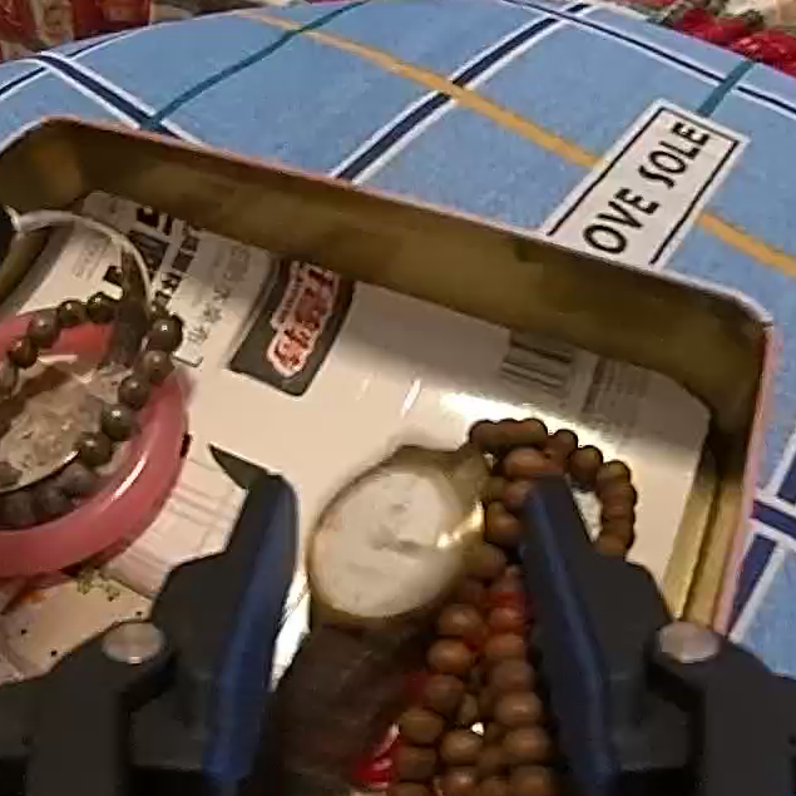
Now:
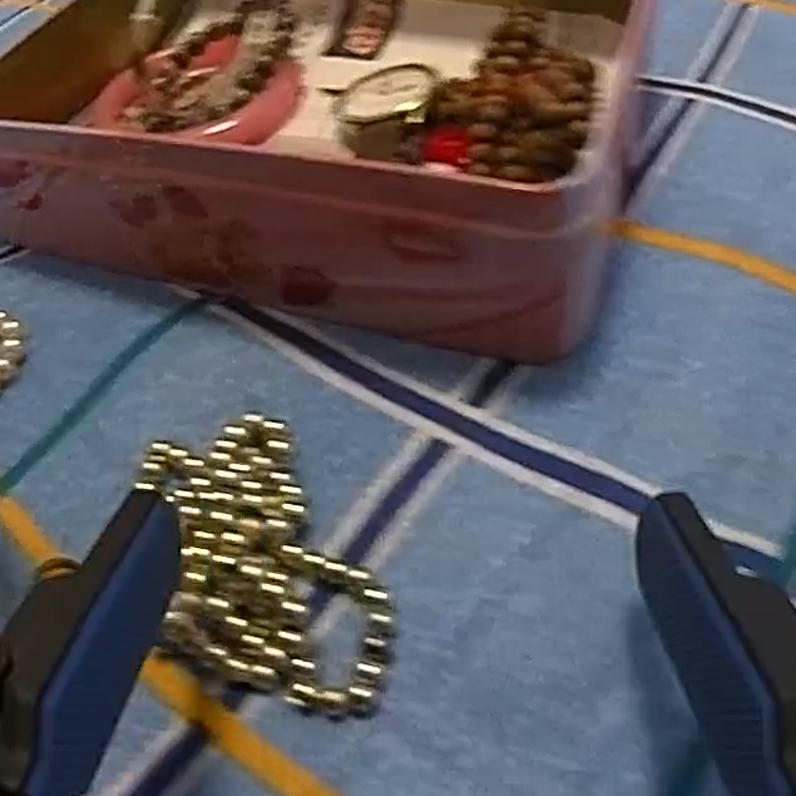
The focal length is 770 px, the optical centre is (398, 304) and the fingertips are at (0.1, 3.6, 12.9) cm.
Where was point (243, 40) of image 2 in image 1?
[113, 332]
